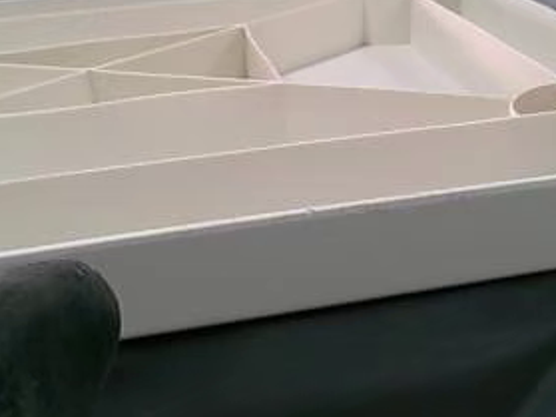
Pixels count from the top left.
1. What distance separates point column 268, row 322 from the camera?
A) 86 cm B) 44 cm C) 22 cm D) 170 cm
C
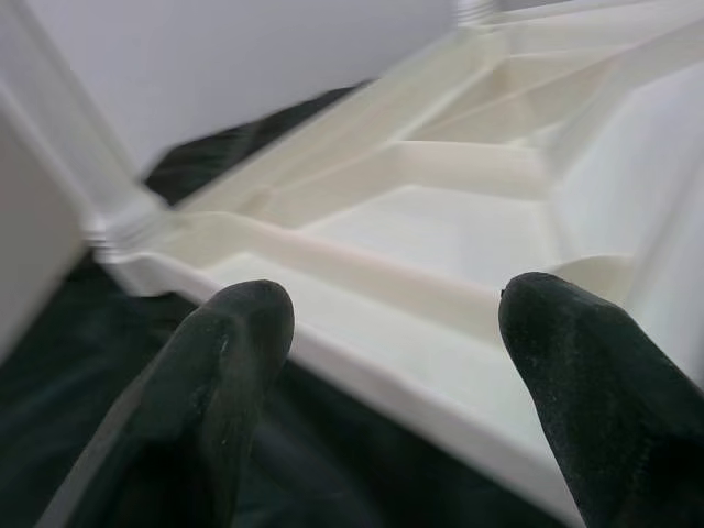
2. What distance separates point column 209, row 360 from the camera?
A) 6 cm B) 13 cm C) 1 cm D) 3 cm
A
